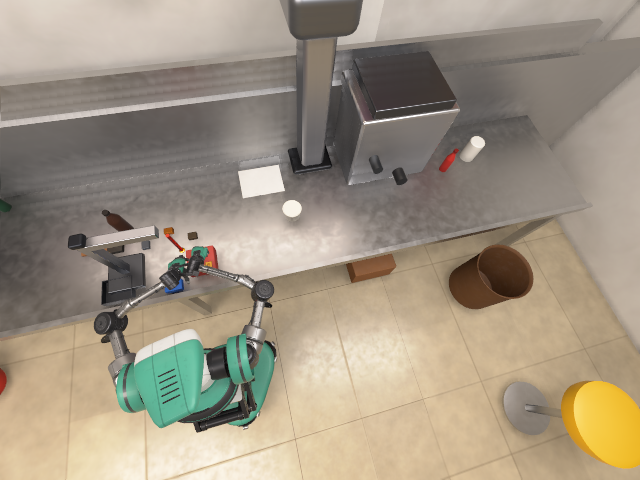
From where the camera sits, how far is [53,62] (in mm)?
1525

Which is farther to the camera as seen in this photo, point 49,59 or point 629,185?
point 629,185

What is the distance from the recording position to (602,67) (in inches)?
80.53

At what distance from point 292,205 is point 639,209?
271.5cm

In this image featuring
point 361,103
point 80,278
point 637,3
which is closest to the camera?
point 361,103

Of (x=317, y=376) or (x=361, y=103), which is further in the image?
(x=317, y=376)

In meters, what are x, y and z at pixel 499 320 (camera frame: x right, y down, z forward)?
(1.547, 0.694, 2.542)

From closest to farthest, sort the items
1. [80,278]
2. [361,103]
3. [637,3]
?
[361,103], [80,278], [637,3]

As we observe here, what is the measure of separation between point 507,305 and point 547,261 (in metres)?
0.66

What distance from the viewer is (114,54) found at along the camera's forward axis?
156.2cm

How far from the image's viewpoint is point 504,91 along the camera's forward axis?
79.45 inches

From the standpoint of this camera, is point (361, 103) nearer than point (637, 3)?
Yes

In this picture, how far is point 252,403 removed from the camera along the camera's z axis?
1737mm

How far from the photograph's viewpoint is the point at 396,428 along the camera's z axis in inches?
85.54

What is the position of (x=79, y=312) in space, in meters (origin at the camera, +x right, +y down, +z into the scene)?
(-1.254, 0.378, 1.539)

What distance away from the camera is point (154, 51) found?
1.60 meters

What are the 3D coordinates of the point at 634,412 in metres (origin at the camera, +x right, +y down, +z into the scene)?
(1.763, 0.967, 1.654)

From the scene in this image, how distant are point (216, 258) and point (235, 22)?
1.27 meters

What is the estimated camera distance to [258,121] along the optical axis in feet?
5.65

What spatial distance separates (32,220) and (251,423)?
1.84 m

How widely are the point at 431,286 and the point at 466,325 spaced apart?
41.9 cm

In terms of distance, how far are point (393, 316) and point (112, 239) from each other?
2053 mm

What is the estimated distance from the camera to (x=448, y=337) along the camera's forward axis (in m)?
2.46
